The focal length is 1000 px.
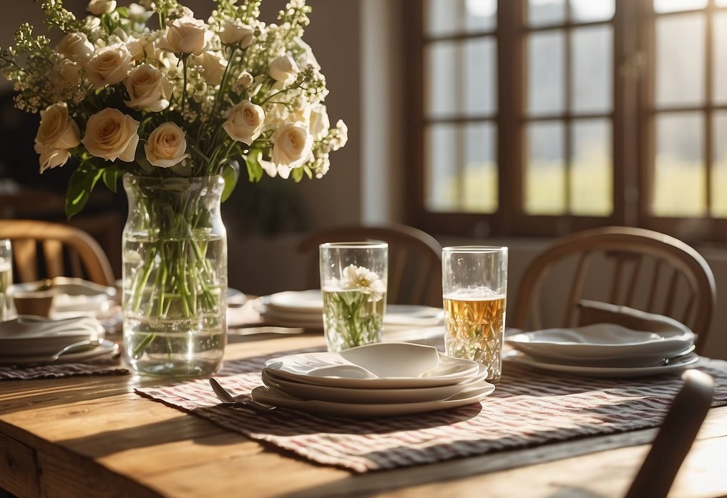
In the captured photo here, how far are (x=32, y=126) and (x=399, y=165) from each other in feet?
10.7

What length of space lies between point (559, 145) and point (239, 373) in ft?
9.33

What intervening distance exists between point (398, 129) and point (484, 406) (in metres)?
3.52

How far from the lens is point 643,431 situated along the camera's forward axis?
1.08 meters

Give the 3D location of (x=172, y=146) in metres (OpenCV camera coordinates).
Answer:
(-0.25, -0.14, 1.31)

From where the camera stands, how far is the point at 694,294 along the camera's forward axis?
188 cm

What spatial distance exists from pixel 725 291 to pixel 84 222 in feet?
8.54

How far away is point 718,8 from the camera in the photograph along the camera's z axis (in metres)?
3.43

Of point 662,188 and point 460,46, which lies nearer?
point 662,188

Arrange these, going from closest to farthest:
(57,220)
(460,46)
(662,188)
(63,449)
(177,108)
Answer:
(63,449), (177,108), (662,188), (460,46), (57,220)

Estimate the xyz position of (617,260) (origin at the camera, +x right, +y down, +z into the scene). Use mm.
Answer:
(515, 23, 2026)

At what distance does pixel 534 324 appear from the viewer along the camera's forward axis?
2.03 meters

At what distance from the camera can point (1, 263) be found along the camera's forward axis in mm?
1820

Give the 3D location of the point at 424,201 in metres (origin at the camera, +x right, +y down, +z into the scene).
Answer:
(0.28, -0.22, 4.59)

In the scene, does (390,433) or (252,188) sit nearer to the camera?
(390,433)

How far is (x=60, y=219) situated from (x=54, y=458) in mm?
4791

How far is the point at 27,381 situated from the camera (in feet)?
4.64

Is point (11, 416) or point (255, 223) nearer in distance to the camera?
point (11, 416)

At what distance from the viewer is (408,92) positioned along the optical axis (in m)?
4.61

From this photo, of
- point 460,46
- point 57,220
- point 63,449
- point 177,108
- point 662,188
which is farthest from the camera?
point 57,220

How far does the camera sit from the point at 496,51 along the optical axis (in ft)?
13.8

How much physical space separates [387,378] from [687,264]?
3.16 feet

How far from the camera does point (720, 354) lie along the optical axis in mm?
3284
